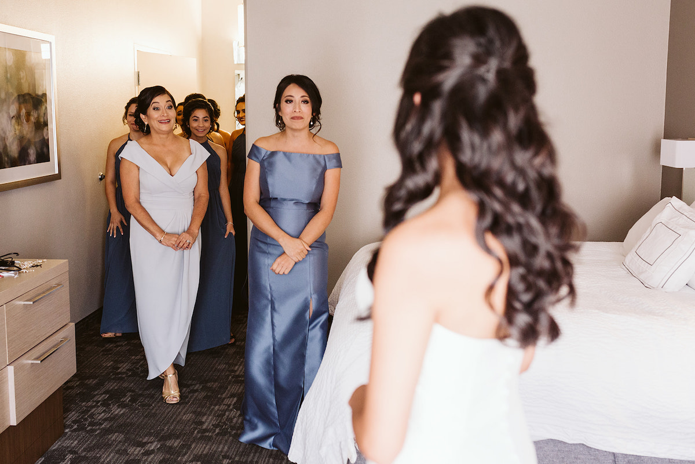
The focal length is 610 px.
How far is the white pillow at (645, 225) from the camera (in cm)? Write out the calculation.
Opposite edges: (668, 197), (622, 254)
Physical size ≈ 40.1 cm
Size in the image = √((668 - 622)² + (254 - 197)²) = 73 px
Depth = focal length × physical size / size in the image = 610 × 40.1 / 73 = 335.1 cm
